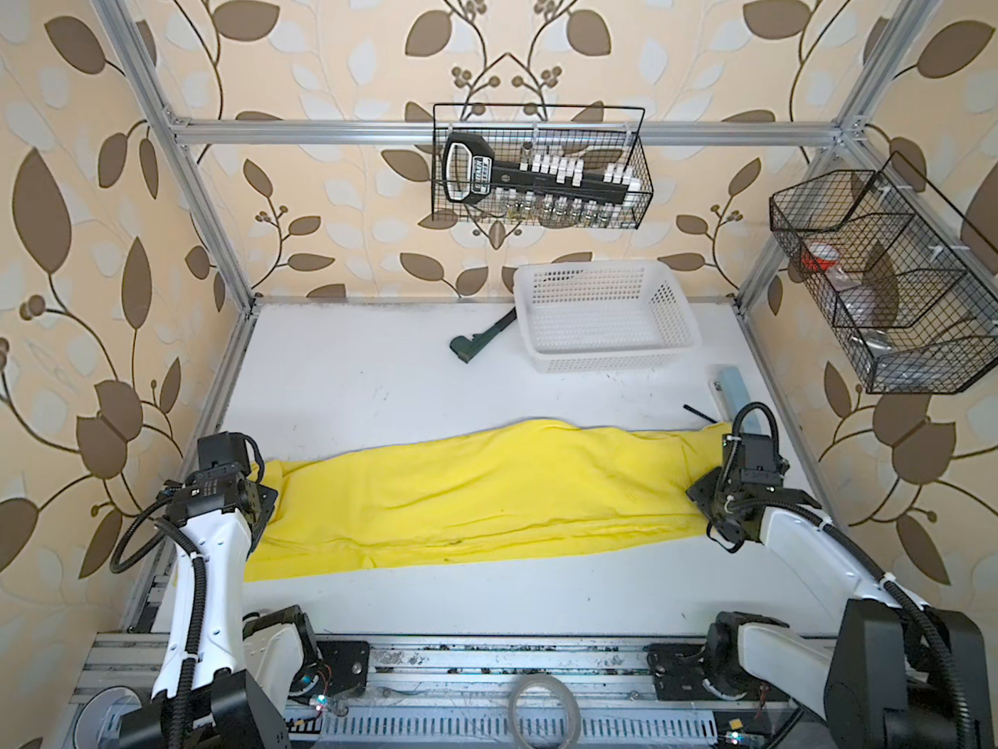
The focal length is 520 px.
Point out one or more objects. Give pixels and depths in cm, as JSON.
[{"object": "black tool in basket", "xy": [473, 172], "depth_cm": 86.6}, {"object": "dark green pipe wrench", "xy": [465, 347], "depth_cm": 112.8}, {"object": "clear tape roll", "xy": [574, 714], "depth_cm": 68.6}, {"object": "white plastic laundry basket", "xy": [601, 315], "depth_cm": 120.7}, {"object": "red item in basket", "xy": [808, 260], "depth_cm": 83.7}]
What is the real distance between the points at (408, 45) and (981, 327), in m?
0.893
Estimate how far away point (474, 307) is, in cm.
123.4
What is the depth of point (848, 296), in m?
0.716
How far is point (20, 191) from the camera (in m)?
0.641
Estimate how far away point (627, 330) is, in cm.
117.3
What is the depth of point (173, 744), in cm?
37.0
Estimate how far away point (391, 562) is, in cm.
84.7
